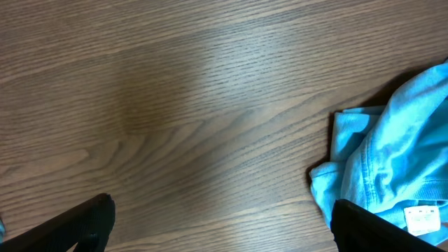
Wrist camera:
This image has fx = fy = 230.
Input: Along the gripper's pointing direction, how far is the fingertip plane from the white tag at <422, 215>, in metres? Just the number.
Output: 0.126
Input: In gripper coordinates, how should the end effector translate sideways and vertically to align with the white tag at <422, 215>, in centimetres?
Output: right: 23.9, down: 14.4
